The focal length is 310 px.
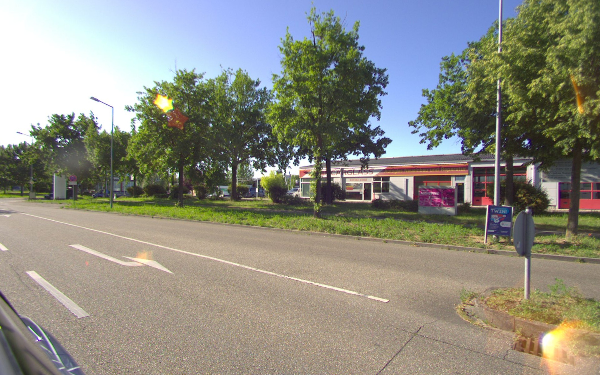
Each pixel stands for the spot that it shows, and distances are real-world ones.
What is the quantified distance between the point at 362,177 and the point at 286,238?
25.1 metres

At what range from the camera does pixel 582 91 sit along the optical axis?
7509 mm

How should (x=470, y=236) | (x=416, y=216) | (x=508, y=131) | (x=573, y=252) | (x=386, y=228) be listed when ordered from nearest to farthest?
(x=573, y=252) < (x=508, y=131) < (x=470, y=236) < (x=386, y=228) < (x=416, y=216)

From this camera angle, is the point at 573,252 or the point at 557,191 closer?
the point at 573,252

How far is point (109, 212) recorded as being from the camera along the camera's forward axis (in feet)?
76.7

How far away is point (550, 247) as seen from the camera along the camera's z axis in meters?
8.63

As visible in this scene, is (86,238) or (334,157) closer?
(86,238)

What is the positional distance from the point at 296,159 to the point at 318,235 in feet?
53.0

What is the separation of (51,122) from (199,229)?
34069mm

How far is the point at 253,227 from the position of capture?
14.3m

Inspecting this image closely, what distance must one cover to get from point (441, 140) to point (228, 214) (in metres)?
12.8

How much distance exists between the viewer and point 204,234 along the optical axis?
11822 mm

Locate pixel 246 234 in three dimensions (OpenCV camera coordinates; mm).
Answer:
(-1903, 1830, 12117)

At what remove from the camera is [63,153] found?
36536 mm

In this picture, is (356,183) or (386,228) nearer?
(386,228)

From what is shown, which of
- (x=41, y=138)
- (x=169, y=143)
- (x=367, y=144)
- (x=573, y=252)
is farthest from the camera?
(x=41, y=138)

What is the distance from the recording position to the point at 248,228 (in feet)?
47.4

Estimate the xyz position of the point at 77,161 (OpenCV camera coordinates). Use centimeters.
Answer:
(-2622, -295, 3757)

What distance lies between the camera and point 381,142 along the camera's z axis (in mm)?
22074

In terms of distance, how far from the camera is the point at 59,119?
37.1 metres

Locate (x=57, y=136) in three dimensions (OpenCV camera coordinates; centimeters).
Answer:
(-2685, -551, 3517)

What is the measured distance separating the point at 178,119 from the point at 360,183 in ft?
70.5

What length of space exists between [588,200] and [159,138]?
31076 millimetres
